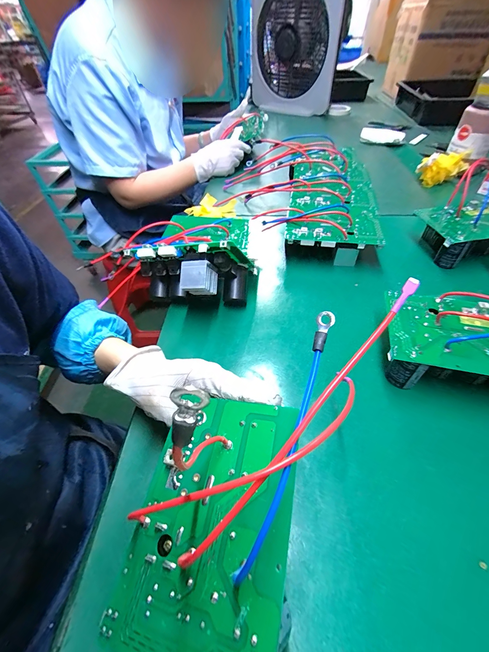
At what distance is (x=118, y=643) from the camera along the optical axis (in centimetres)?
16.4

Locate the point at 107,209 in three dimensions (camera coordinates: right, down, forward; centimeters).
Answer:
(-38.1, -32.5, 76.7)

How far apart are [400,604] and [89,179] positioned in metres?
0.963

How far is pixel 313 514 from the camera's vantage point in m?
0.245

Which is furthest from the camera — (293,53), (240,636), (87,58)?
(293,53)

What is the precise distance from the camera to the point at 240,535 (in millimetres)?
178

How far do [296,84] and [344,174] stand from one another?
1.048 meters

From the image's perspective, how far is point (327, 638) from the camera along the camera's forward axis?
0.196 m

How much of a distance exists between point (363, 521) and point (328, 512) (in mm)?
30

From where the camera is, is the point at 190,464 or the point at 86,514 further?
the point at 86,514

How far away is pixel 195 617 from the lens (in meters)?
0.162

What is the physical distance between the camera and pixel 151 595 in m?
0.173

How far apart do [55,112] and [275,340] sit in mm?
751

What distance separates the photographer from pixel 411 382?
1.016 ft

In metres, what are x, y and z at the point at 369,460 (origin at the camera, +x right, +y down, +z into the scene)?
(0.126, 0.135, 0.278)

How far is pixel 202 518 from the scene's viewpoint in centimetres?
19.0

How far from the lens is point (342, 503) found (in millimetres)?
251

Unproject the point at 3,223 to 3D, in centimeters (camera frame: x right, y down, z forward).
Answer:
(-18.0, -7.7, 20.6)

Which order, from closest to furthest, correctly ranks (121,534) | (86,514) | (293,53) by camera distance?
(121,534)
(86,514)
(293,53)

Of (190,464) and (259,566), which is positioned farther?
(190,464)

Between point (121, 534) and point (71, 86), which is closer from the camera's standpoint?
point (121, 534)

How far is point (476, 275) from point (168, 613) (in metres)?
0.559

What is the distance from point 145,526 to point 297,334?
267 mm
